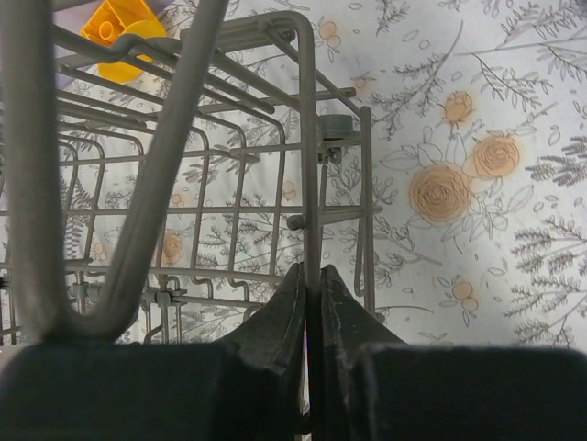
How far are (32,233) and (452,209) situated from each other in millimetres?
237

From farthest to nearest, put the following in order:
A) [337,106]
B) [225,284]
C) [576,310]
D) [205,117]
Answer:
[225,284]
[205,117]
[337,106]
[576,310]

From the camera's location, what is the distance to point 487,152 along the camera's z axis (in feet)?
0.800

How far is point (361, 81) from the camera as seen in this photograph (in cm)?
27.3

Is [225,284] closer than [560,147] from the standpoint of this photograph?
No

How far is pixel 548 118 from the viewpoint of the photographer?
23.0cm

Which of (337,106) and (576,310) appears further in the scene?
(337,106)

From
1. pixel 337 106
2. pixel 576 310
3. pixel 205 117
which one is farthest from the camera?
pixel 205 117

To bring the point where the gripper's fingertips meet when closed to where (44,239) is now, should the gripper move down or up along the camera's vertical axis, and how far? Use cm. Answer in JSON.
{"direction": "up", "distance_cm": 1.7}

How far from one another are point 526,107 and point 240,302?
0.241m

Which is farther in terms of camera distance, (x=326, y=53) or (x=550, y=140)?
(x=326, y=53)

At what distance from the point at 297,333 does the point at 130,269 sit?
3.6cm

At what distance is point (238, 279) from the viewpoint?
32.2 cm

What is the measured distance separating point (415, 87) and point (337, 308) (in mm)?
208

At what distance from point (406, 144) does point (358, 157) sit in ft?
0.112

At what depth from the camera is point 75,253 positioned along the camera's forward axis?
37.6 cm

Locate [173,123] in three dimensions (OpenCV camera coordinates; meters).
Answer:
(-0.025, -0.020, 0.083)

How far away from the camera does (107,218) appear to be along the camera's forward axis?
367 millimetres

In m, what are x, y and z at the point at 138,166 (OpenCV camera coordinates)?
(-0.134, -0.046, 0.351)

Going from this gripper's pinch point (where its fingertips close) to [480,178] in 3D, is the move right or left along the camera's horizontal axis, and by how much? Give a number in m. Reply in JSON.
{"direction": "right", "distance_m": 0.111}

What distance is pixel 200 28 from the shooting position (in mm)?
92

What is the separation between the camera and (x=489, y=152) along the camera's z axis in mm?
243

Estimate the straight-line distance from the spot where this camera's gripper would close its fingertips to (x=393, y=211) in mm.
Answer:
136

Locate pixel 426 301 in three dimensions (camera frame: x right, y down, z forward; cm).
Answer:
(8.9, 5.5, 26.2)

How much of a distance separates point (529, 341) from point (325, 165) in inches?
6.91

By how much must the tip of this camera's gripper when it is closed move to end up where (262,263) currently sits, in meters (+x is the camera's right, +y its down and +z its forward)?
(-0.031, 0.013, 0.158)

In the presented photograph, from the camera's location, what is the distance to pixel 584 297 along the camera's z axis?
0.741 feet
